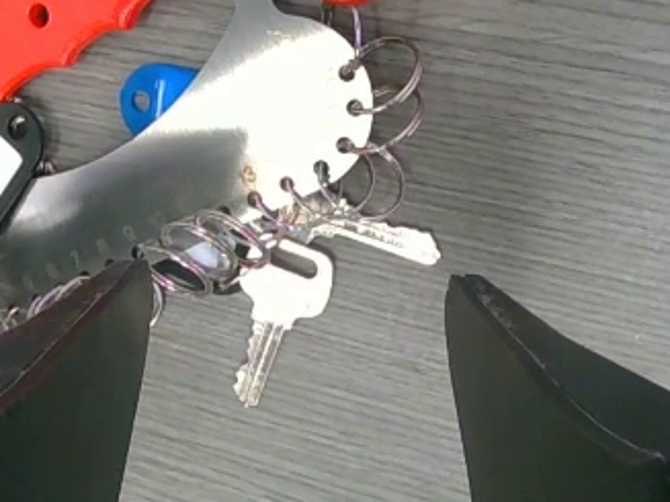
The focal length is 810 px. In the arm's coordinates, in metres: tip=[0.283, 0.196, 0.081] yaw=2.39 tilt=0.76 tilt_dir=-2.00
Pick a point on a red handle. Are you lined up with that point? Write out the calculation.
Red handle: pixel (62, 11)
Spot straight below the gripper: (369, 225)
Gap right in the image ~ -0.081 m
Gap up in the image ~ 0.056 m
Image right, in the arm's axes = (cos(yaw), sin(yaw)) = (cos(2.39), sin(2.39)) = (-0.731, 0.683)
Image up, in the arm's axes = (-sin(yaw), cos(yaw)) = (-0.683, -0.731)
Move = gap right * image right + gap up * image up = -0.081 * (-0.731, 0.683) + 0.056 * (-0.683, -0.731) = (0.021, -0.096) m
Target = tip + move = (0.283, 0.196) + (0.021, -0.096) = (0.304, 0.100) m
Distance to move = sqrt(0.021**2 + (-0.096)**2) = 0.098 m
Lined up (within 0.02 m)? 0.098 >= 0.02, so no
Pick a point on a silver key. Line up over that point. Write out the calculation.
Silver key: pixel (275, 298)
Spot straight below the gripper: (369, 225)
Gap right in the image ~ -0.025 m
Gap up in the image ~ -0.021 m
Image right, in the arm's axes = (cos(yaw), sin(yaw)) = (cos(2.39), sin(2.39)) = (-0.731, 0.683)
Image up, in the arm's axes = (-sin(yaw), cos(yaw)) = (-0.683, -0.731)
Move = gap right * image right + gap up * image up = -0.025 * (-0.731, 0.683) + (-0.021) * (-0.683, -0.731) = (0.033, -0.002) m
Target = tip + move = (0.283, 0.196) + (0.033, -0.002) = (0.316, 0.194) m
Distance to move = sqrt(0.033**2 + (-0.002)**2) = 0.033 m
Lined up to begin with (within 0.02 m)? 0.033 >= 0.02, so no
